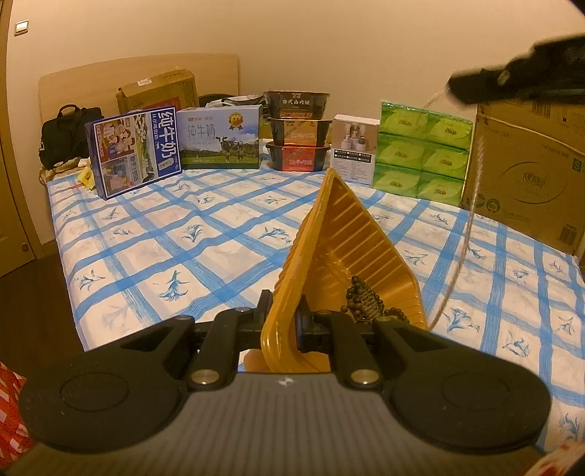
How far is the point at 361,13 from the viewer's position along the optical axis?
1.030 meters

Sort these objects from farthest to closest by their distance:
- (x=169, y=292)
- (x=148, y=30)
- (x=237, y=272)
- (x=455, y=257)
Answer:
(x=148, y=30)
(x=455, y=257)
(x=237, y=272)
(x=169, y=292)

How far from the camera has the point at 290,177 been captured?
2.609 feet

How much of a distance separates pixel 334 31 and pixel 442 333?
150.9cm

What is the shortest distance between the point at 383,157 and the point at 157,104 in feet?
3.771

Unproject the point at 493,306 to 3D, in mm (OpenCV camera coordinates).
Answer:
(334, 119, 332)

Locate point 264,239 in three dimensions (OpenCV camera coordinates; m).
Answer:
(-0.039, 0.012, 0.496)

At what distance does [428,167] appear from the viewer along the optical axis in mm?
656

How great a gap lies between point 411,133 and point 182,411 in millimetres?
758

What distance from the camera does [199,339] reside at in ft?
0.291

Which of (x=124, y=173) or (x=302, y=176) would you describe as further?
(x=302, y=176)

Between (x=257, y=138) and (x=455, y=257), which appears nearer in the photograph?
(x=455, y=257)

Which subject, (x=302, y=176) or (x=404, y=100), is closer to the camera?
(x=302, y=176)

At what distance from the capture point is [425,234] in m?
0.525

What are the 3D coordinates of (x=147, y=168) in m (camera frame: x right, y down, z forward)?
(-0.414, -0.191, 0.722)

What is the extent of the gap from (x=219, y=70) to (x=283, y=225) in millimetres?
1550

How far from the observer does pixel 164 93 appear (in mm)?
1185

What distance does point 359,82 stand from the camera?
1240 mm

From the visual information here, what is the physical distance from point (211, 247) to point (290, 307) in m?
0.375

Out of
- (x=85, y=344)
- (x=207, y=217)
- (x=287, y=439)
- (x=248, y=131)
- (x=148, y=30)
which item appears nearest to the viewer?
(x=287, y=439)

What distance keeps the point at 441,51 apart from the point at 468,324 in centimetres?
123.8

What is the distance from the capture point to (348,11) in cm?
106.7

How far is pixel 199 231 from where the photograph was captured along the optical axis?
507mm
